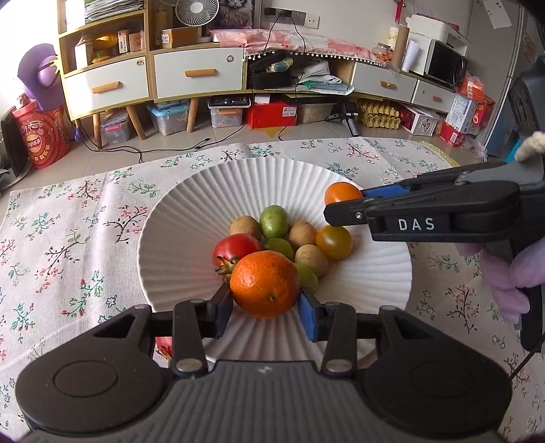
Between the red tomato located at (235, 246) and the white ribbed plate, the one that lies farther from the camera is the white ribbed plate.
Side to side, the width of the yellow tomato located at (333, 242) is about 2.6 cm.
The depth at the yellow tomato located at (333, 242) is 19.4 cm.
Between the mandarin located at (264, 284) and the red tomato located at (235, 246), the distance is 4.9 cm.
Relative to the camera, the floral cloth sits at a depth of 21.3 cm.
